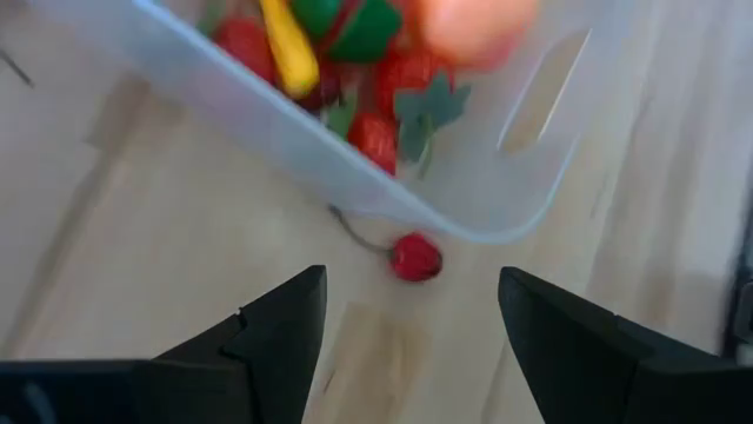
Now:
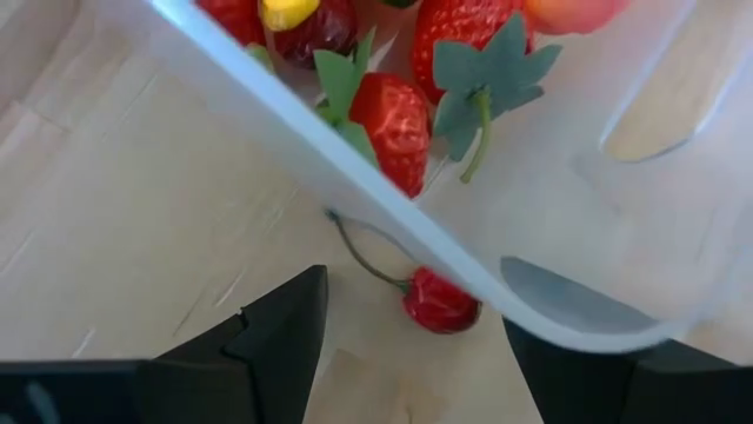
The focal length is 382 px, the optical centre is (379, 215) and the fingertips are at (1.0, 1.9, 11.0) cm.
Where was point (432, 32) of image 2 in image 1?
[390, 84]
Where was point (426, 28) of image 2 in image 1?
[386, 80]
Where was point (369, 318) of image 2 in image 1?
[367, 280]
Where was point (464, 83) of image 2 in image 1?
[414, 113]
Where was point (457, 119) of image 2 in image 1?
[412, 134]
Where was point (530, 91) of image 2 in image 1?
[455, 114]
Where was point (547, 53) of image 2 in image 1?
[464, 90]
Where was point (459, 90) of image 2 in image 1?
[412, 117]
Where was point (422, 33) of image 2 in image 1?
[384, 83]
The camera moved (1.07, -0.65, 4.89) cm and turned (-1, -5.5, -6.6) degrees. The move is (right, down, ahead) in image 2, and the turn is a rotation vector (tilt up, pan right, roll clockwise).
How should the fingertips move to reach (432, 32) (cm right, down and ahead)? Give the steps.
Match in image 1: (390, 84)
Lens distortion: small
Without the rotation = (390, 84) rotated by (1, 5.5, 6.6) degrees = (443, 80)
Shift in y = 80 - 32 = 48 px
Pixels from centre = 80 - 215 = -135 px
Depth = (focal length * move down - pixels from centre * move ahead) / shift = (382 * (-0.65) - (-135) * 4.89) / 48 = (-248.3 - (-660.15)) / 48 = 411.85 / 48 = 8.6 cm
Right of the camera = (x - centre x) * depth / focal length = (432 - 379) * 8.6 / 382 = 1.2 cm
Down from the camera = (y - centre y) * depth / focal length = (32 - 215) * 8.6 / 382 = -4.1 cm
Offset = (right, down, depth) - fingertips = (1.2, -4.1, 8.6) - (1.0, 1.9, 11.0) = (0.2, -6.0, -2.4) cm
Between the fingers? no
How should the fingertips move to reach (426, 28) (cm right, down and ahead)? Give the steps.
Match in image 1: (386, 80)
Lens distortion: small
Without the rotation = (386, 80) rotated by (1, 5.5, 6.6) degrees = (439, 75)
Shift in y = 75 - 28 = 47 px
Pixels from centre = 75 - 215 = -140 px
Depth = (focal length * move down - pixels from centre * move ahead) / shift = (382 * (-0.65) - (-140) * 4.89) / 47 = (-248.3 - (-684.6)) / 47 = 436.3 / 47 = 9.3 cm
Right of the camera = (x - centre x) * depth / focal length = (426 - 379) * 9.3 / 382 = 1.1 cm
Down from the camera = (y - centre y) * depth / focal length = (28 - 215) * 9.3 / 382 = -4.6 cm
Offset = (right, down, depth) - fingertips = (1.1, -4.6, 9.3) - (1.0, 1.9, 11.0) = (0.1, -6.5, -1.7) cm
Between the fingers? no
